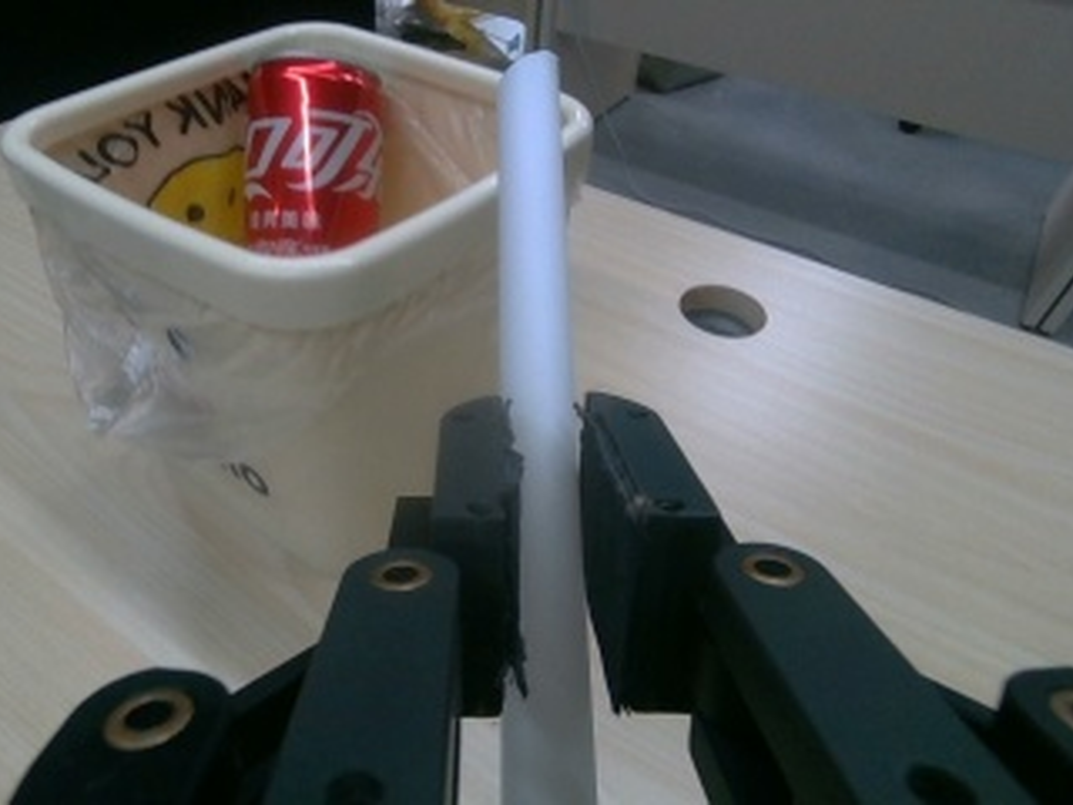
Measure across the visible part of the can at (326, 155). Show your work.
Physical size: about 5.2 cm
Edges: (246, 155), (377, 155)
Size in pixels = 377 - 246 = 131 px
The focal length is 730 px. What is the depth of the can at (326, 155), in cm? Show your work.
Depth = focal length * physical size / size in pixels = 730 * 5.2 / 131 = 29.0 cm
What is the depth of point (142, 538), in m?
0.302
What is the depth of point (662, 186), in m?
1.807
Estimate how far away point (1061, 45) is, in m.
1.207
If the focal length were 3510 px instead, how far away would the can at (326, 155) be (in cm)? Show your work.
Depth = focal length * physical size / size in pixels = 3510 * 5.2 / 131 = 139.3 cm
